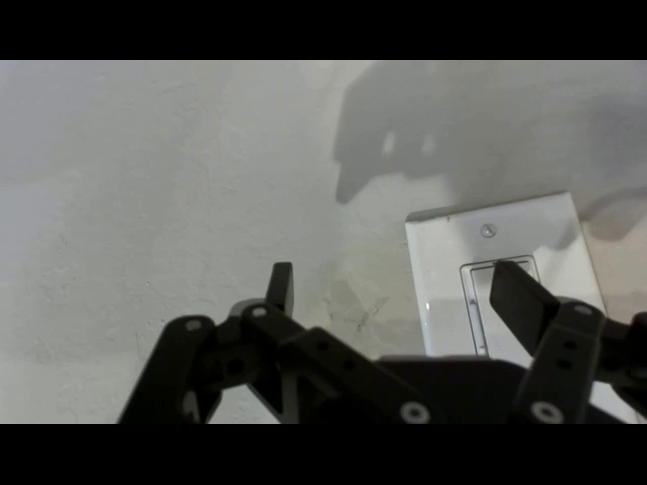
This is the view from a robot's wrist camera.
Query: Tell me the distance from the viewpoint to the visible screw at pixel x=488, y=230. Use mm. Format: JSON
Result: {"estimate_mm": 180}
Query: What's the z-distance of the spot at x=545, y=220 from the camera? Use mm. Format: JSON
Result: {"estimate_mm": 174}
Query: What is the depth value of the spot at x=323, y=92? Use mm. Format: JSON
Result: {"estimate_mm": 232}
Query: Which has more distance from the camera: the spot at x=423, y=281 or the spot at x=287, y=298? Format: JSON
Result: {"estimate": "spot at x=423, y=281"}
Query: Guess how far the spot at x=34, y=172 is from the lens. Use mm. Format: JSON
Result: {"estimate_mm": 301}
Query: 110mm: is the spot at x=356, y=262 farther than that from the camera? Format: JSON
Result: {"estimate": true}
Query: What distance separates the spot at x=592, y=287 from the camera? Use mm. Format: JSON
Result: {"estimate_mm": 164}
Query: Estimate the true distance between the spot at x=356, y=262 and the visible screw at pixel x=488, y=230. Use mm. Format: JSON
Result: {"estimate_mm": 69}
